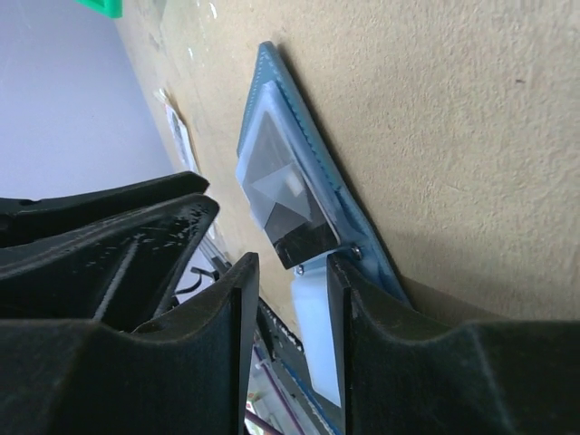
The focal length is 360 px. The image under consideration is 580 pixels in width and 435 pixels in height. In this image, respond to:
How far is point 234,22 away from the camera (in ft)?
0.498

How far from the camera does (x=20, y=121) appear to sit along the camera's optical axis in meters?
0.570

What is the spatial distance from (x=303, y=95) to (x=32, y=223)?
0.434 ft

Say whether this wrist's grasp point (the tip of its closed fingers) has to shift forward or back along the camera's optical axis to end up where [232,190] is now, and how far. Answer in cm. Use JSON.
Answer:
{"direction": "forward", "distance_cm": 13.6}

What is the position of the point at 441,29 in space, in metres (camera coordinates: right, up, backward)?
(0.028, 0.037, -0.068)

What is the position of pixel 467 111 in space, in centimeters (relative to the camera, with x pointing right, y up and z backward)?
(3.4, 2.2, -7.0)

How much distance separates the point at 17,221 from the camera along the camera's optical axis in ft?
0.507

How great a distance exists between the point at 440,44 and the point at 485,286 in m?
0.055

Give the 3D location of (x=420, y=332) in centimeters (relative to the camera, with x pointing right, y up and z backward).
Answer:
(2.4, -2.1, -6.9)

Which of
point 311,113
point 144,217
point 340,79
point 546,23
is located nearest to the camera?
point 546,23

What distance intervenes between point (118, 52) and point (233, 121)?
20.37 inches

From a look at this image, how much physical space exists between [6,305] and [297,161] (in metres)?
0.126

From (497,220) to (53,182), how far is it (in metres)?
0.707

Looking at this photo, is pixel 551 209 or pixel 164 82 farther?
pixel 164 82

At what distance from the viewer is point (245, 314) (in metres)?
0.112

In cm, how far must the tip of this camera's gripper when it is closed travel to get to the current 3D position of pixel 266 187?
3.4

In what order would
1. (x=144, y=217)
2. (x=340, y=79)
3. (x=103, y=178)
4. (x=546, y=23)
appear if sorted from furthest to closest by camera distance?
(x=103, y=178), (x=144, y=217), (x=340, y=79), (x=546, y=23)

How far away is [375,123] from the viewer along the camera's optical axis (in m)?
0.097

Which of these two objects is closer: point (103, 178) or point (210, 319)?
point (210, 319)

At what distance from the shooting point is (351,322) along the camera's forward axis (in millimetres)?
97

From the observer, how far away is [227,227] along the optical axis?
0.372 meters

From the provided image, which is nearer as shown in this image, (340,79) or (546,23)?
(546,23)

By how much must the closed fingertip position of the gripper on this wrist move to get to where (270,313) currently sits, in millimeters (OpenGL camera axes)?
(-23, -72, -195)

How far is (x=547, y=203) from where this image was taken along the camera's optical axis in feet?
0.207

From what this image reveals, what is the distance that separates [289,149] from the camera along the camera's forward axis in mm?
125

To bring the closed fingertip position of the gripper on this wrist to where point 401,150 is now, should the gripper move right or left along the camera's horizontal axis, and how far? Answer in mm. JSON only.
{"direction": "right", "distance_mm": 28}

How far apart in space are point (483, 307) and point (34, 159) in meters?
0.707
